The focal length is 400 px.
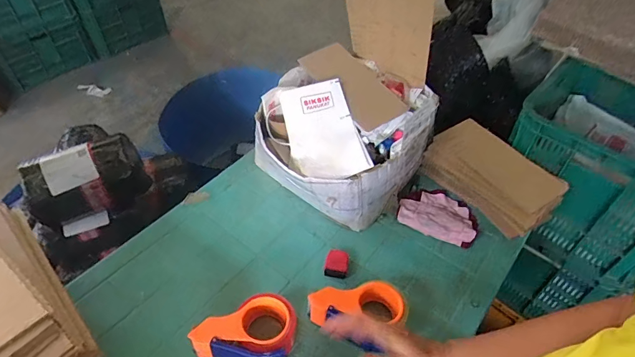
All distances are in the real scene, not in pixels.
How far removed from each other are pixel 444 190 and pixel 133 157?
73.3 cm

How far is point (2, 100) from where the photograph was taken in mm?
2197

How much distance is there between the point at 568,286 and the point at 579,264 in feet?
0.323

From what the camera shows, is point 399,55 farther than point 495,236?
Yes

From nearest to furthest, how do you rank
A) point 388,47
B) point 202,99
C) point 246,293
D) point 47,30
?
point 246,293 < point 388,47 < point 202,99 < point 47,30

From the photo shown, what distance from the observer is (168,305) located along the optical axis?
725 mm

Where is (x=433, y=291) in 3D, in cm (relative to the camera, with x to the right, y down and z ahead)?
(21.8, 21.3, 75.9)

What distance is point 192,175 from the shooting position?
122.5 centimetres

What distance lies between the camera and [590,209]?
85.8 cm

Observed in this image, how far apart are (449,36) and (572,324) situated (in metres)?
0.901

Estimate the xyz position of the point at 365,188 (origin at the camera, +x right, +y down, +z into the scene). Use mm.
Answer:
(91, 20, 771)

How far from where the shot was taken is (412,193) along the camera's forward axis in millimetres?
922

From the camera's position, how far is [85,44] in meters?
2.396

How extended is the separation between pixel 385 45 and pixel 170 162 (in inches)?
27.43

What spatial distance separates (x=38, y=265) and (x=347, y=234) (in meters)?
0.536

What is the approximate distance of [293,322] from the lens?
0.659 metres

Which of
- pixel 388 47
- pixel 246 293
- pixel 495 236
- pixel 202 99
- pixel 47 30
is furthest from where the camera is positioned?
pixel 47 30

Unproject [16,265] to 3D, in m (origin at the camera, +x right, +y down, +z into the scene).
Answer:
(-0.424, 0.123, 0.568)

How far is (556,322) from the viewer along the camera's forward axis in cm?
44.0

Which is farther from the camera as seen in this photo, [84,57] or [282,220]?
[84,57]

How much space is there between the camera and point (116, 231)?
3.209ft

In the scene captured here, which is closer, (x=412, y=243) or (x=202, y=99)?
(x=412, y=243)

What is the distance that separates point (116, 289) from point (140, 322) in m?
0.077
